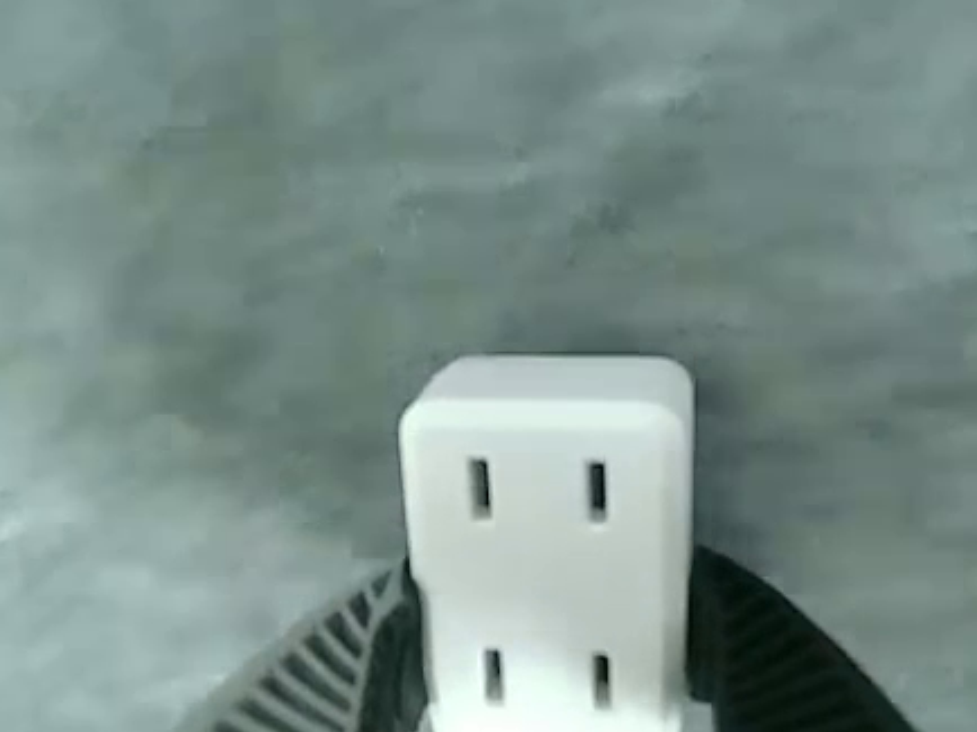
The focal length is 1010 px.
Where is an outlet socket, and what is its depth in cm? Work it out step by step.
Location: (545, 465)
Opposite edges: (417, 582), (685, 582)
Apparent size = 685 - 417 = 268 px
Real size ≈ 2.9 cm
Distance from the camera = focal length * real size / apparent size = 1010 * 2.9 / 268 = 10.9 cm
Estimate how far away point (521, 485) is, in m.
0.10
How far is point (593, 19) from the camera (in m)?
0.11
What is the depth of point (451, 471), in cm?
10.6
